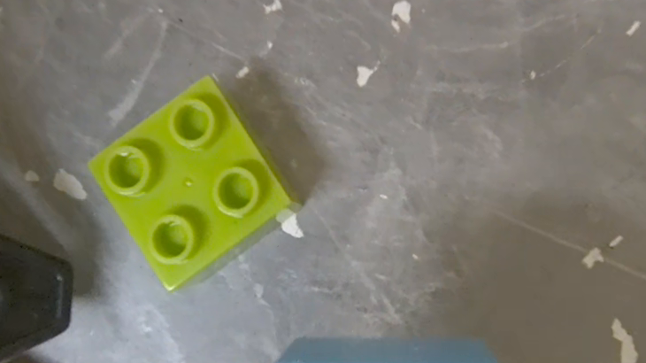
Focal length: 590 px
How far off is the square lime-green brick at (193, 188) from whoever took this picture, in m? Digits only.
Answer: 0.126
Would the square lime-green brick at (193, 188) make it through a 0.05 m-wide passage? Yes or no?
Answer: yes
